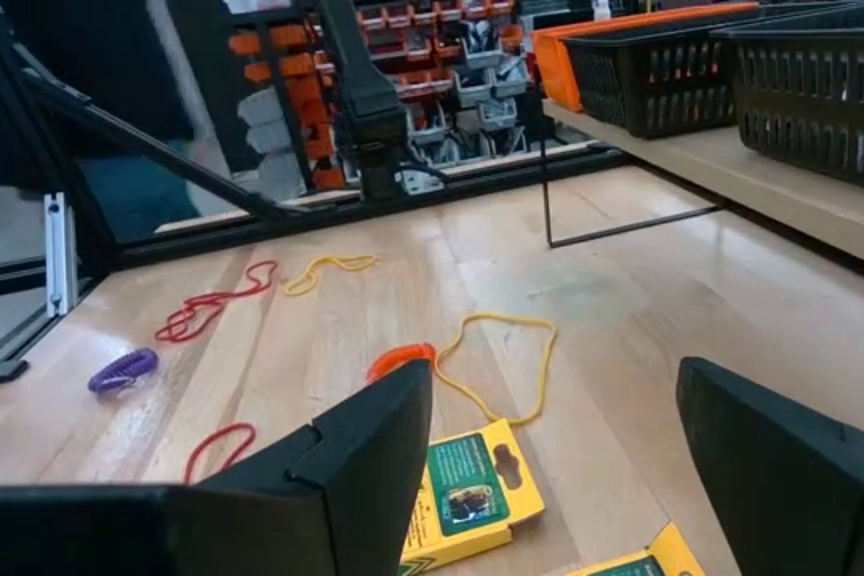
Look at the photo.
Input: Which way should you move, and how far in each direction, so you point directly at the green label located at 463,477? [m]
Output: 0.033 metres to the left and 0.136 metres down.
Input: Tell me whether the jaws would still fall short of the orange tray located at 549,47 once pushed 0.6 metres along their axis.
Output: Nope.
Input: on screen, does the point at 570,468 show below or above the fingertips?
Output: Below.
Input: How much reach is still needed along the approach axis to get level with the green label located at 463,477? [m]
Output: 0.131 metres.
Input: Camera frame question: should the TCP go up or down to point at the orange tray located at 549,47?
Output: Up.
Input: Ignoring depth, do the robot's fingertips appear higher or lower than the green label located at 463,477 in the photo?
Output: Higher.
